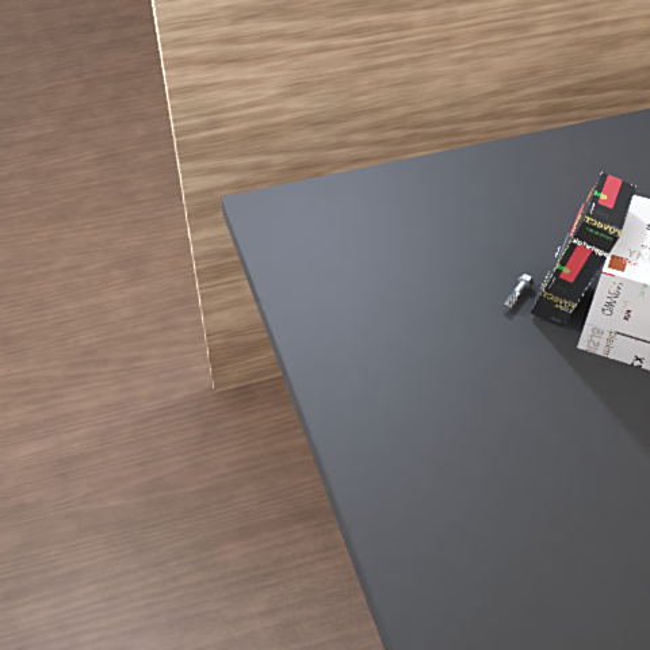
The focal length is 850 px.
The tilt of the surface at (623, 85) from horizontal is 90 degrees.
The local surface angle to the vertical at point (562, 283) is 0 degrees.
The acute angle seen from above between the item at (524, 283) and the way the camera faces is 35 degrees.
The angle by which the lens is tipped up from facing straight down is 43 degrees.
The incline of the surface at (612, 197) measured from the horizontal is 11 degrees.
